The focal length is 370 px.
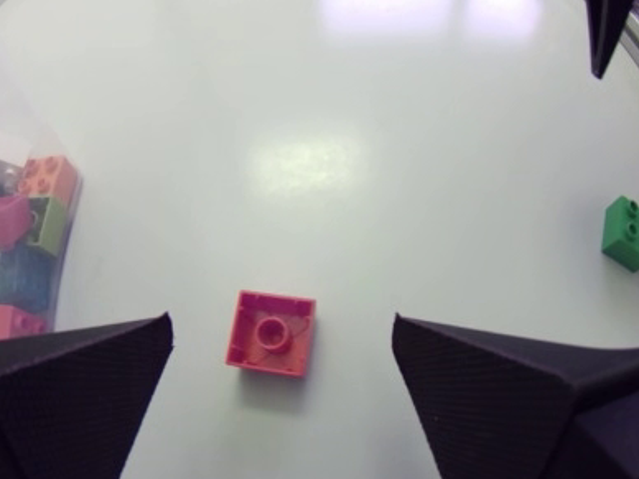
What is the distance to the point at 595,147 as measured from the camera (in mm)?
204

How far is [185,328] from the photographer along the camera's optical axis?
6.61 inches

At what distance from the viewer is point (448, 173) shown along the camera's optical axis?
0.646 ft

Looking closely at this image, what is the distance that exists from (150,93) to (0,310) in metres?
0.179

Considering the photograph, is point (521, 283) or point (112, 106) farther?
point (112, 106)

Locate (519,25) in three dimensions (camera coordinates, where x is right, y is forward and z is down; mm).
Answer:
(183, 257, -185)

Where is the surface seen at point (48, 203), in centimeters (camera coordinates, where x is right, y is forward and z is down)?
(-14.7, 16.5, -1.9)

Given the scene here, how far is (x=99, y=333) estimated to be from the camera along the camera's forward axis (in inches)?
2.77

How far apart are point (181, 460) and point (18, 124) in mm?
181

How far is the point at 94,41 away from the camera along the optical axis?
0.884 feet

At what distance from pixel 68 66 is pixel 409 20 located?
302 mm

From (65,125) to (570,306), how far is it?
0.354 metres

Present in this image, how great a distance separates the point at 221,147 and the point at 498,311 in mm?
176

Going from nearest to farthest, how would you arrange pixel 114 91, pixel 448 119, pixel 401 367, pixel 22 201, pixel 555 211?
pixel 401 367 → pixel 22 201 → pixel 555 211 → pixel 448 119 → pixel 114 91

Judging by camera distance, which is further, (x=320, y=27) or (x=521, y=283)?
(x=320, y=27)

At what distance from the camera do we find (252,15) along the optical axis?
0.263 metres

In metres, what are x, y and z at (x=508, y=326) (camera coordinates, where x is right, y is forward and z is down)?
(0.093, 0.163, 0.043)

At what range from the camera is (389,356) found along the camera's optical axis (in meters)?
0.161

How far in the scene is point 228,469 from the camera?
0.142m

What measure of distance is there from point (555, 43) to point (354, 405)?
12.87 inches

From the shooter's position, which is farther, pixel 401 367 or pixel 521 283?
pixel 521 283

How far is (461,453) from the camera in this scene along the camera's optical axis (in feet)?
0.229

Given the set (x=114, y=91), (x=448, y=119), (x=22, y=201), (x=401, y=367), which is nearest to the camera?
(x=401, y=367)
